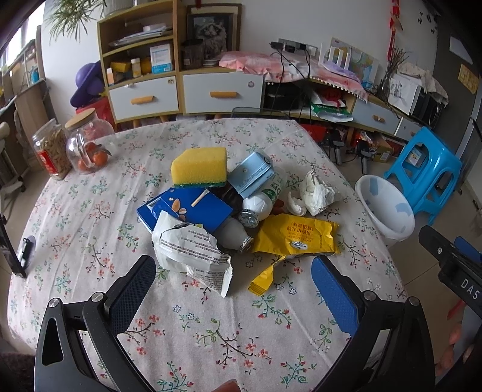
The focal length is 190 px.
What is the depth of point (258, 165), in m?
0.20
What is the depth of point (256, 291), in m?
0.18
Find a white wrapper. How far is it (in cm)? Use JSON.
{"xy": [183, 247], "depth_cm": 17.9}
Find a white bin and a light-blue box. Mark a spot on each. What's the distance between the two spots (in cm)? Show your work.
White bin: pixel (389, 208), depth ≈ 36.9 cm
Light-blue box: pixel (255, 170), depth ≈ 20.0 cm
Offset across the image ≈ 39.1 cm
Depth offset = 36.9 - 20.0 = 16.9 cm
Straight-line distance = √(offset across the image² + depth offset²) = √(39.1² + 16.9²) = 42.6 cm
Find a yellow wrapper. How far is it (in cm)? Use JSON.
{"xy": [283, 234], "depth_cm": 23.3}
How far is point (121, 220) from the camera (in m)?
0.24
